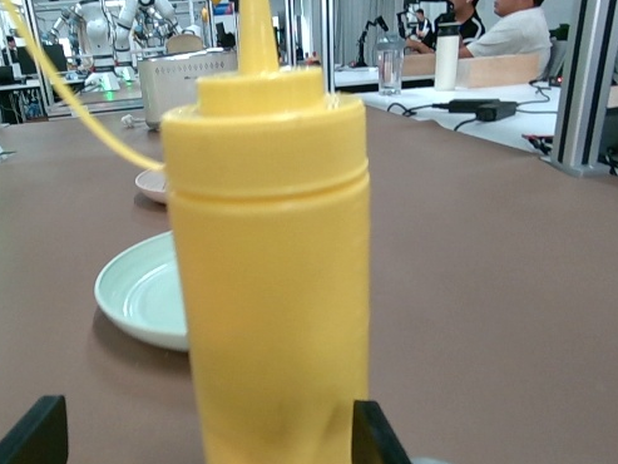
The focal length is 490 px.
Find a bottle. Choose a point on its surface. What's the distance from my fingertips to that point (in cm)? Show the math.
Where the fingertips would meet: at (214, 410), depth ≈ 16.4 cm
Bottle: at (268, 294), depth ≈ 12.6 cm
Ahead = object depth - fingertip depth = 12.6 - 16.4 = -3.8 cm
Right of the fingertips ≈ 1.7 cm
Down from the fingertips ≈ -4.4 cm
Distance = √(ahead² + right² + down²) = √((-3.8)² + 1.7² + (-4.4)²) = 6.1 cm
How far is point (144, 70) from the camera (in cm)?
116.7
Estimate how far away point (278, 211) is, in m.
0.116
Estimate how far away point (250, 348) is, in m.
0.134
